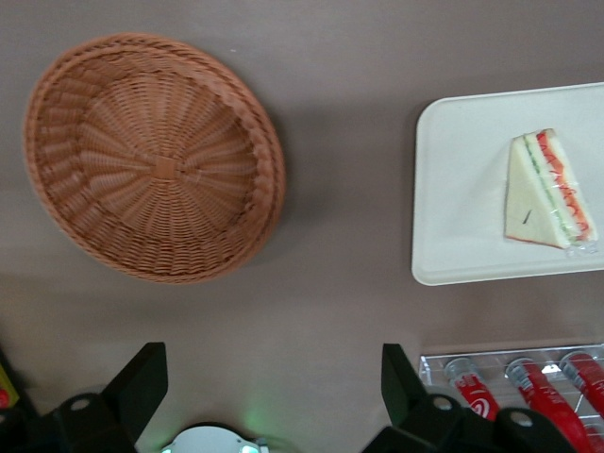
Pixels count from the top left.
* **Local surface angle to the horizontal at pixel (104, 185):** 2°
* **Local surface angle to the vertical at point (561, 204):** 41°
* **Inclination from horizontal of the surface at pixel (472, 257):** 1°
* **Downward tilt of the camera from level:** 64°
